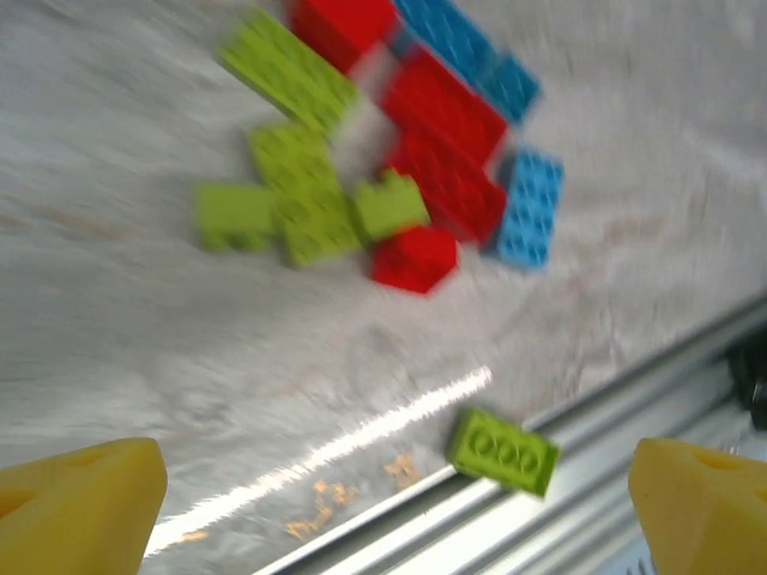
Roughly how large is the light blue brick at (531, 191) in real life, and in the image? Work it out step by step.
Actual size: about 6.6 cm
Edges: (517, 265), (539, 152)
Apparent size = sqrt((539 - 517)^2 + (265 - 152)^2) = 115 px
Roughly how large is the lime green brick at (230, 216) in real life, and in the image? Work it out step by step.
Actual size: about 2.9 cm
Edges: (197, 216), (272, 216)
Apparent size = 272 - 197 = 75 px
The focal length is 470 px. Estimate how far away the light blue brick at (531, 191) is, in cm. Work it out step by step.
Depth = focal length * actual size / apparent size = 470 * 6.6 / 115 = 27.0 cm
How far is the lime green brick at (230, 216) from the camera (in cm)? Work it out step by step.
Depth = focal length * actual size / apparent size = 470 * 2.9 / 75 = 18.2 cm
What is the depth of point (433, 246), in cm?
22.1
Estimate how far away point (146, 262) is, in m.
0.205
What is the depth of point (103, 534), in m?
0.076
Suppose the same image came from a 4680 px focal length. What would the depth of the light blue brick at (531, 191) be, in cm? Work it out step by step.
Depth = focal length * actual size / apparent size = 4680 * 6.6 / 115 = 268.6 cm
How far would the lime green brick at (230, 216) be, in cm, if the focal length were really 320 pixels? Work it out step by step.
Depth = focal length * actual size / apparent size = 320 * 2.9 / 75 = 12.4 cm
